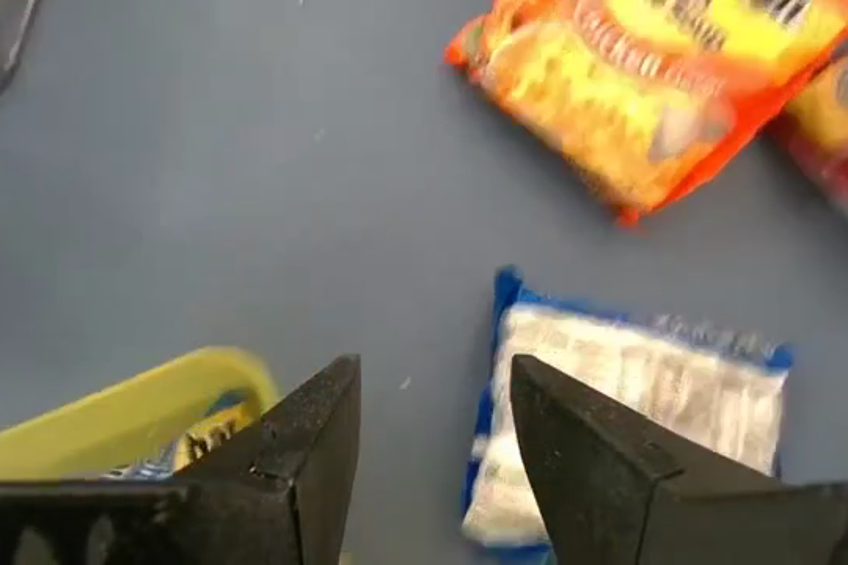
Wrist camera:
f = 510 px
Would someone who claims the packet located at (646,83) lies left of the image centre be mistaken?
yes
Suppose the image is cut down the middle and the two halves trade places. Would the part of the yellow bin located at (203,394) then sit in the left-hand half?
no
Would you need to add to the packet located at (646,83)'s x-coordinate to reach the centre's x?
no
